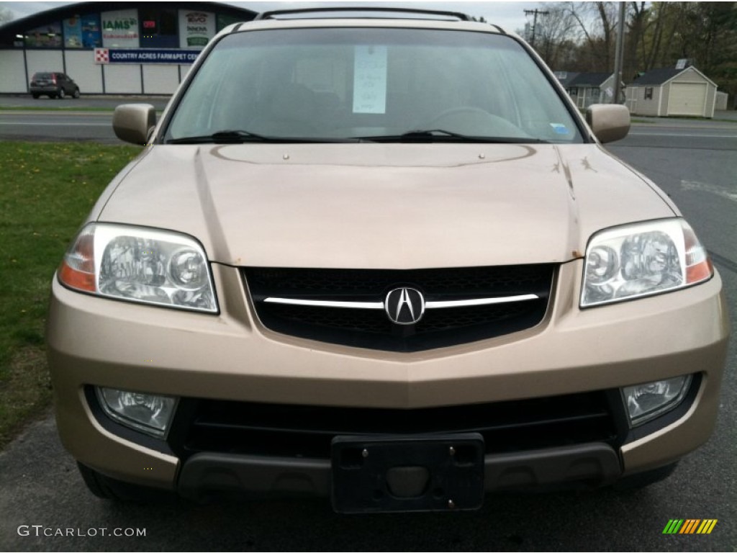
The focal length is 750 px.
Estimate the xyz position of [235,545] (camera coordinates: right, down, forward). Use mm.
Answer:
(-411, 831, 2309)

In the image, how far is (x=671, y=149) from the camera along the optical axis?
16.6m

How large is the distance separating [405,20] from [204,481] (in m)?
2.53

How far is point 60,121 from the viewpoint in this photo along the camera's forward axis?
2142 centimetres

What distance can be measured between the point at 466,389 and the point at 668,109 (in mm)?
64682

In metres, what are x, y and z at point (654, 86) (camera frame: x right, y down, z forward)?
(23.34, -15.47, 60.91)

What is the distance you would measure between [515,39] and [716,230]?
15.6 feet

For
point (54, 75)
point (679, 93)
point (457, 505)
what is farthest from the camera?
point (679, 93)

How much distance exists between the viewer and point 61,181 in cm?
938

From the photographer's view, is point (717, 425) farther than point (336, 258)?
Yes

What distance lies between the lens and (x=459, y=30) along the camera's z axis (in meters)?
3.53

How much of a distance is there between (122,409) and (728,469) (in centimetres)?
219

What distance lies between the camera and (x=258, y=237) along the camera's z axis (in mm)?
2002

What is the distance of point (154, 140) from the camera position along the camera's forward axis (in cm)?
302

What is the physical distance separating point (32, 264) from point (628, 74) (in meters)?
79.0

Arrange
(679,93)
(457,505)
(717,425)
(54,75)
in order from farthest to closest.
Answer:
(679,93) > (54,75) > (717,425) > (457,505)

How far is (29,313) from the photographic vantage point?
455 centimetres

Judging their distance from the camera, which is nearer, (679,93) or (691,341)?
(691,341)

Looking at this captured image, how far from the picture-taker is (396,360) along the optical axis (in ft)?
6.14

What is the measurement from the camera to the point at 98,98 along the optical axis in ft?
162

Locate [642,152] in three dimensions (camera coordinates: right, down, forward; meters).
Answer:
(5.70, -2.58, 15.54)

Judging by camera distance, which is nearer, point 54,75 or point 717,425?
point 717,425

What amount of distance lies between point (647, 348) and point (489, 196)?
62 centimetres
